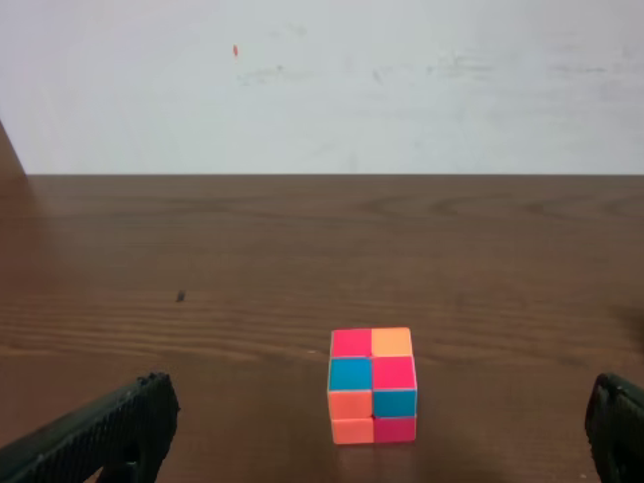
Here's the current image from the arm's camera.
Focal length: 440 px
**Question:** Tell me the along-axis distance from the gripper's tips to the cube @ column 373, row 368. A rough figure will do. Say it as you would aloud.
**Answer:** One hundred twenty-three millimetres

